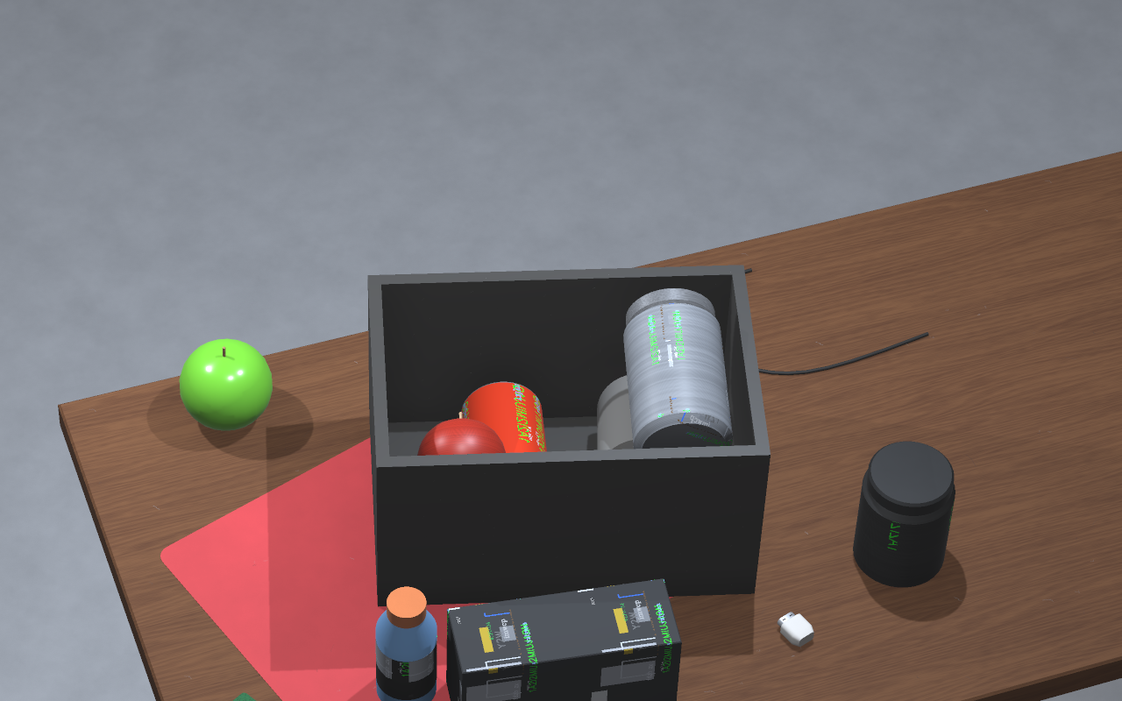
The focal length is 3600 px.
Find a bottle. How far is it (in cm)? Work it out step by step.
Location: (406, 648)
Edges: (376, 644), (436, 644)
Size in pixels = 436 - 376 = 60 px
Physical size ~ 4.6 cm
Distance from the camera = focal length * physical size / size in pixels = 3600 * 4.6 / 60 = 276.0 cm
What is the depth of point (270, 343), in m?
3.954
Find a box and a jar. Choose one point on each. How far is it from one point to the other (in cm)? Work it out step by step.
Box: pixel (566, 647), depth ~ 270.8 cm
Jar: pixel (905, 514), depth ~ 280.8 cm
Difference in the image plane ~ 28.1 cm
Depth difference = 280.8 - 270.8 = 10.0 cm
Straight-line distance = sqrt(difference in the image plane**2 + depth difference**2) = sqrt(28.1**2 + 10.0**2) = 29.8 cm
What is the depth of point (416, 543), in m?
2.792
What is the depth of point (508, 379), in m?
2.943
